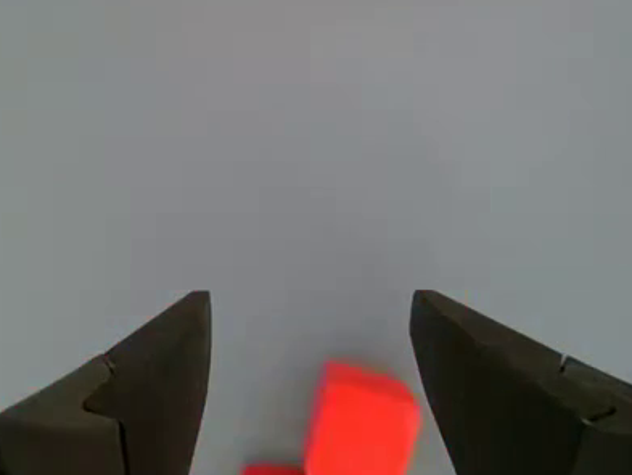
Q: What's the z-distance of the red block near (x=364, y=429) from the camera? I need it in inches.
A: 6.3in
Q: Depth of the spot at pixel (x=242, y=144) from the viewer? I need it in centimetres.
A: 18.7cm
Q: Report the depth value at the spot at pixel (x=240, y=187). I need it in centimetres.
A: 18.7cm
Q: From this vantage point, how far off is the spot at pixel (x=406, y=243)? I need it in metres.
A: 0.189m
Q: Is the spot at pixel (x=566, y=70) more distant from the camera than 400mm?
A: nope
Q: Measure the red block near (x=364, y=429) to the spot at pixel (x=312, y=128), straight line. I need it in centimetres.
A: 10.2cm
